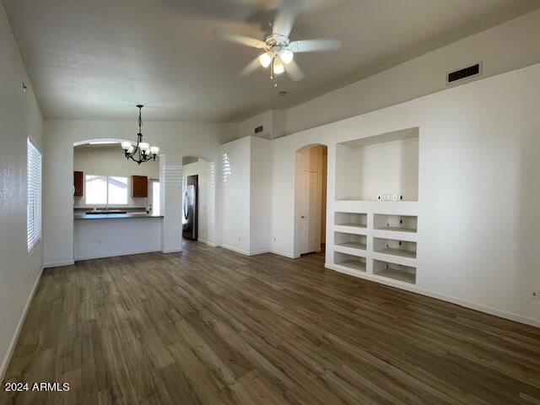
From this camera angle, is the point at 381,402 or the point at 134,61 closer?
the point at 381,402

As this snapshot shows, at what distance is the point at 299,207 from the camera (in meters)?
5.99

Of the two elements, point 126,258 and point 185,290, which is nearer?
point 185,290

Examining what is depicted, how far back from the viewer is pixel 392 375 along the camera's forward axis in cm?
202

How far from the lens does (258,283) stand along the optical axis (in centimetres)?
416

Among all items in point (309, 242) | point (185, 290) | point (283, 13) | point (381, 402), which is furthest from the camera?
point (309, 242)

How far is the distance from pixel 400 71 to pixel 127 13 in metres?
4.09

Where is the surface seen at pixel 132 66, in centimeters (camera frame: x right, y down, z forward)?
(-182, -181, 337)

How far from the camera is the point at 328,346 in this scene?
2402 mm

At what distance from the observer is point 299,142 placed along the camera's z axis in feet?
18.5

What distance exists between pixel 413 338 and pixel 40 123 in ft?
21.4

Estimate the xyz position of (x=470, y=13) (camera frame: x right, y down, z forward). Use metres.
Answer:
(2.37, -2.24, 2.99)

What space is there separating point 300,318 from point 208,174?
5435mm

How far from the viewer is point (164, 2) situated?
2.37 metres

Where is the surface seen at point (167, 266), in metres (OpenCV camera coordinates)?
(-2.09, 1.30, 5.16)

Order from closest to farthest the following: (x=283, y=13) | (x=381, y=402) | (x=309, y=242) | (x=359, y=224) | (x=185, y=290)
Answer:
(x=381, y=402) → (x=283, y=13) → (x=185, y=290) → (x=359, y=224) → (x=309, y=242)

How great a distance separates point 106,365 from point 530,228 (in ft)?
14.7

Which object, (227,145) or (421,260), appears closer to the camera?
(421,260)

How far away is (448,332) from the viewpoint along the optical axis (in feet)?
8.84

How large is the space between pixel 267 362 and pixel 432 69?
4.63 meters

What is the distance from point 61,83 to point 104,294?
3.11 m

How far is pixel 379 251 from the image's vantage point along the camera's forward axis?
14.3ft

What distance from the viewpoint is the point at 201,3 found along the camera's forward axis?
2443 millimetres
